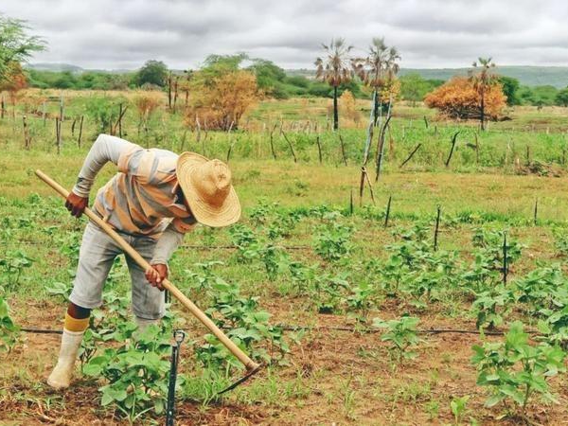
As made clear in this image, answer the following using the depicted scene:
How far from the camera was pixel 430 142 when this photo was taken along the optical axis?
2317 cm

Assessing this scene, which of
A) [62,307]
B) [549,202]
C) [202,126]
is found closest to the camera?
[62,307]

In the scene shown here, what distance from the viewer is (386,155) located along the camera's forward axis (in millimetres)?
22292

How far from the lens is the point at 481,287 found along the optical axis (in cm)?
718

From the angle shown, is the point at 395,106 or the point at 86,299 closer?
the point at 86,299

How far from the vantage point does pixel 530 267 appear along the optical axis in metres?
8.98

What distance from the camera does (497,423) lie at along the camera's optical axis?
14.0 feet

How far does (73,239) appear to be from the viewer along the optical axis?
314 inches

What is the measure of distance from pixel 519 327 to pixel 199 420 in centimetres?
165

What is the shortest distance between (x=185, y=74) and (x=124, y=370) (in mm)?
44303

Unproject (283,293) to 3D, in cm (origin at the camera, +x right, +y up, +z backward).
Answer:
(0, -69, -699)

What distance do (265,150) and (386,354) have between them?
1737 cm

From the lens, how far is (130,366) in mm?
3777

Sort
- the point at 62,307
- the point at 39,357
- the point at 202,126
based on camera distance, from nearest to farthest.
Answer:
the point at 39,357 → the point at 62,307 → the point at 202,126

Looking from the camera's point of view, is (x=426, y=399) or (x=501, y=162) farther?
(x=501, y=162)

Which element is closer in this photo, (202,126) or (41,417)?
(41,417)

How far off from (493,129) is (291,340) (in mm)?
35929

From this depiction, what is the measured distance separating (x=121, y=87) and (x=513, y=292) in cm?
5707

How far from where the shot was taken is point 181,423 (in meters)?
3.98

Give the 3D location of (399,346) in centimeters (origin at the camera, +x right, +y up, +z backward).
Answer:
(70, -81, -505)

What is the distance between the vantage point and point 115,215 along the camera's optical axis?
4292 millimetres

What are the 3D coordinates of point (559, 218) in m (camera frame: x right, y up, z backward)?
(4.37, -0.08, -13.20)

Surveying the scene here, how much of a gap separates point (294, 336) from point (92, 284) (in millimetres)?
1433
